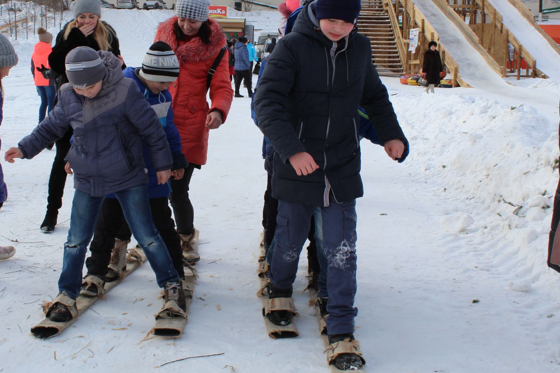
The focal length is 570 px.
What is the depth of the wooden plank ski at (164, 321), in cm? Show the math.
Opposite edges: (187, 264), (168, 337)
Real size ≈ 39.5 cm
Apparent size = sqrt((187 - 168)^2 + (337 - 264)^2) = 75 px
Distance = focal length * real size / apparent size = 570 * 39.5 / 75 = 300.2 cm
